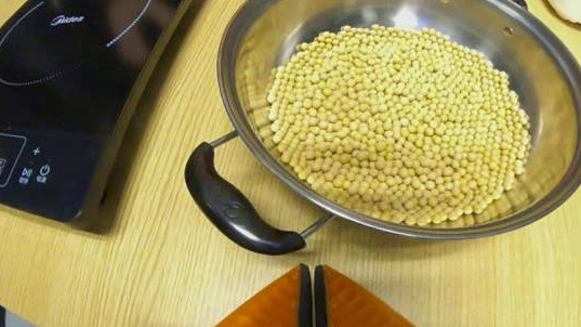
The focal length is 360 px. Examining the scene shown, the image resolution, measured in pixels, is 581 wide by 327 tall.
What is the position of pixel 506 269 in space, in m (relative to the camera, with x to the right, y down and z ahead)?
(0.141, 0.085, 0.191)

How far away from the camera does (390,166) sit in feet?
0.738

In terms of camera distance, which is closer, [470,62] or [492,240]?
[492,240]

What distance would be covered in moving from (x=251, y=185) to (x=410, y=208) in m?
0.106

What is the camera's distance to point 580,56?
287 mm

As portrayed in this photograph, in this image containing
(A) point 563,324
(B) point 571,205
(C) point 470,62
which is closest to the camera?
(A) point 563,324

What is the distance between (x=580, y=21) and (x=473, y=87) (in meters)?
0.274

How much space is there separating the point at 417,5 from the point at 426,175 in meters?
0.180

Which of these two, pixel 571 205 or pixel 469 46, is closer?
pixel 571 205

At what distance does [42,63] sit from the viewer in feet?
0.802

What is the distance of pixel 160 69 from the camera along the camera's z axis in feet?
0.983

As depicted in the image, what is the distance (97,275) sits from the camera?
204mm

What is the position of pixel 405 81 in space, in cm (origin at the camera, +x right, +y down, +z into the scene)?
(9.1, -7.2, 25.9)

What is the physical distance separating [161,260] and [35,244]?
0.116m

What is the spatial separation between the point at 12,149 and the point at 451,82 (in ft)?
1.156

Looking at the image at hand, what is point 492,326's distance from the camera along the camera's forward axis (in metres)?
0.172

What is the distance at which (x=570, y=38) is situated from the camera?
1.001 feet

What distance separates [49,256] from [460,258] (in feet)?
0.952

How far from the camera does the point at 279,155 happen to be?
230 mm

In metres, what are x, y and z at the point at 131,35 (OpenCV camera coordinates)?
(-0.139, -0.120, 0.259)

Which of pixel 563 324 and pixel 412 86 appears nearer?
pixel 563 324

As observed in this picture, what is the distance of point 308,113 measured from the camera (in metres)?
0.247

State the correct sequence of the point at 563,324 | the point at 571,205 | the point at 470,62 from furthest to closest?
the point at 470,62
the point at 571,205
the point at 563,324
